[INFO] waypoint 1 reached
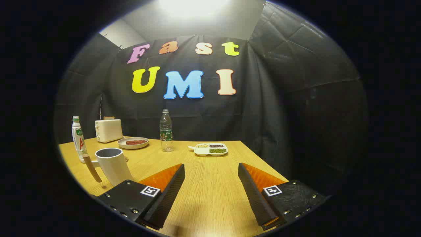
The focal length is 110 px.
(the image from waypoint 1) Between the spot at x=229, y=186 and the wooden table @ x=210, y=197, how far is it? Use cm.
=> Roughly 6.5 cm in a straight line.
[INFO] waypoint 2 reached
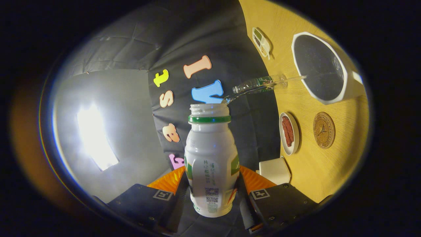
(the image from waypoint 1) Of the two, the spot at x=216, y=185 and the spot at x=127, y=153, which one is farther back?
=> I'd go with the spot at x=127, y=153.
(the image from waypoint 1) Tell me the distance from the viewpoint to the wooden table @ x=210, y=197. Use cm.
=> Roughly 17.9 cm.
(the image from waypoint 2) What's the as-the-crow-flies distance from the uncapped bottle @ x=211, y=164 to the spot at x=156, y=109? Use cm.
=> The distance is about 124.4 cm.
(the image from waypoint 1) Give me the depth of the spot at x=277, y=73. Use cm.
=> The depth is 61.9 cm.
